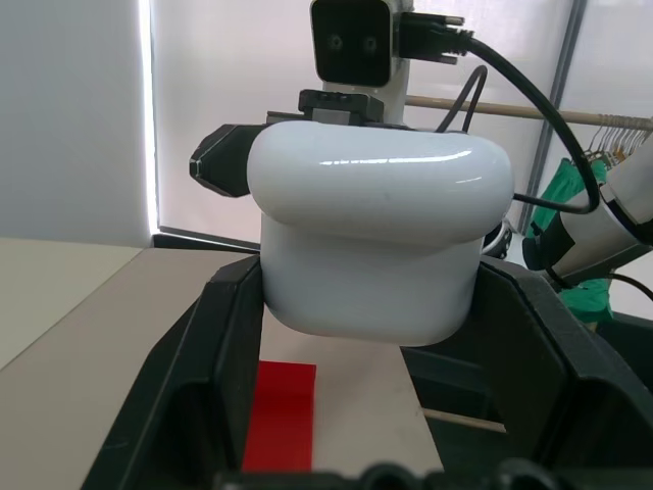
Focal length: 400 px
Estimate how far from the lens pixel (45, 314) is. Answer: 0.498 meters
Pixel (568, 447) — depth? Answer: 0.066 meters
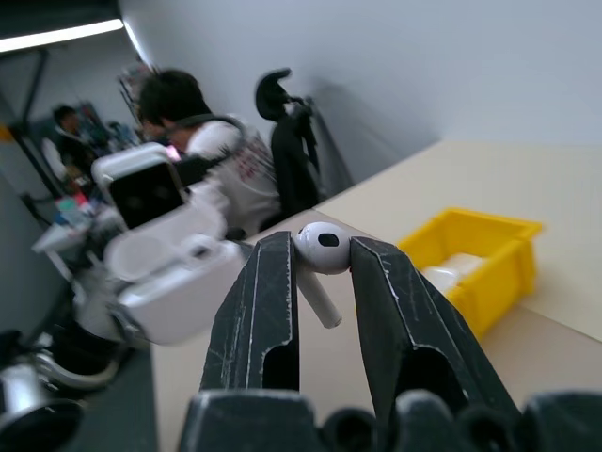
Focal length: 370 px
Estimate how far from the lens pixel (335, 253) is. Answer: 0.098 meters
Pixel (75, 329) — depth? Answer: 0.315 meters
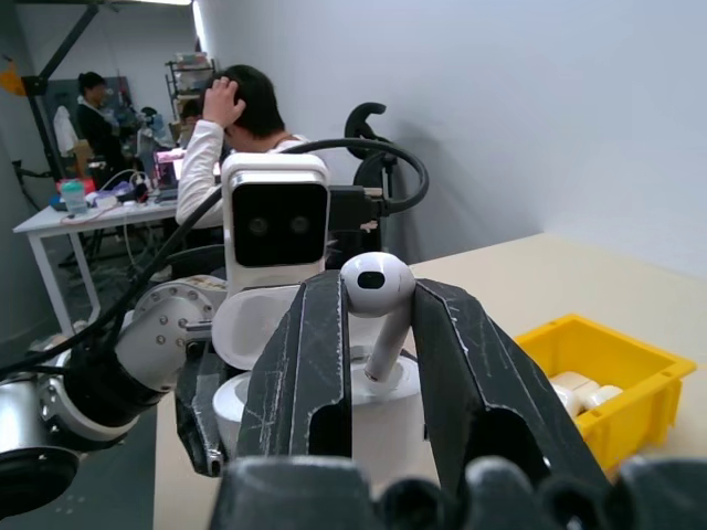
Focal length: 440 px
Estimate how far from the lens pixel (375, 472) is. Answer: 0.118 meters
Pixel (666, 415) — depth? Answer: 0.344 meters
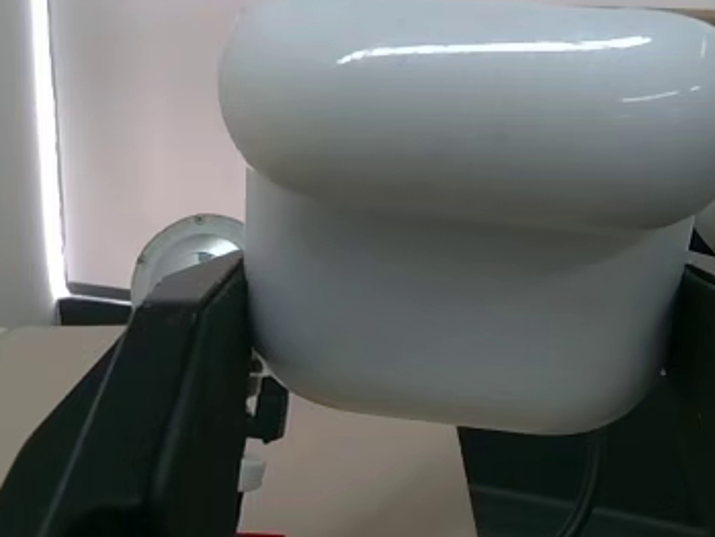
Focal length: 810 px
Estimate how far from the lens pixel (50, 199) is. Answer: 1.205 meters
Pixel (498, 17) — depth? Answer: 0.077 meters
